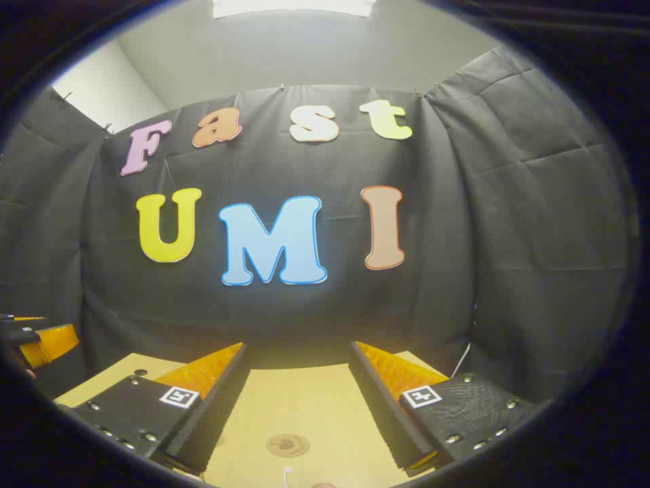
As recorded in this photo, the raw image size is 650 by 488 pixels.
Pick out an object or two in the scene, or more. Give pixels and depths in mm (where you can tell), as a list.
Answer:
- desktop (304, 400): 392 mm
- round brown coaster (288, 445)

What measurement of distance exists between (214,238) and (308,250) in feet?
1.043

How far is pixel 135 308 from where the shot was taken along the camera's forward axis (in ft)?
1.899

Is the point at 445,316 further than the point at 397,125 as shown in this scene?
No

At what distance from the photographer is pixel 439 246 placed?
0.711 metres

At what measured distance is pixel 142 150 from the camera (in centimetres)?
62.3

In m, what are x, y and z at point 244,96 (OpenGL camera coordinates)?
(-0.333, 0.743, -0.699)

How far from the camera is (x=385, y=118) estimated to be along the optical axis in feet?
2.496

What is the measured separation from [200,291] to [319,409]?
55.7 cm

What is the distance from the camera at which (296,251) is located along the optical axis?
2.185ft

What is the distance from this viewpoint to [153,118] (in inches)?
24.86

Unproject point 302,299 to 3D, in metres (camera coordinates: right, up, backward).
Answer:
(-0.068, -0.199, -0.668)

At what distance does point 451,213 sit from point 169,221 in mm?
1037

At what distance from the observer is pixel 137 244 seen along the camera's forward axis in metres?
0.601

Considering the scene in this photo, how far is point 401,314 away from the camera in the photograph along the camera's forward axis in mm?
731

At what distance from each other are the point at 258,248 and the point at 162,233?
391 mm

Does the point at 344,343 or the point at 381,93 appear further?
the point at 381,93
